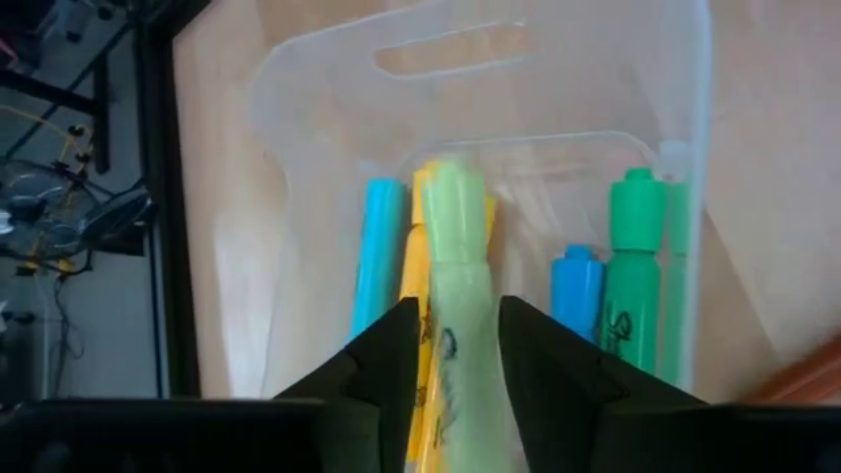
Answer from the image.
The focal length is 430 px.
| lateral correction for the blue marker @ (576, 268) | Right |
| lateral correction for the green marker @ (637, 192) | Right |
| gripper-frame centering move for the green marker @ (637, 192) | Right 0.059 meters, up 0.023 meters |
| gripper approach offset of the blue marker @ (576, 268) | 0.034 meters |
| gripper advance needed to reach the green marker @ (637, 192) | 0.038 meters |
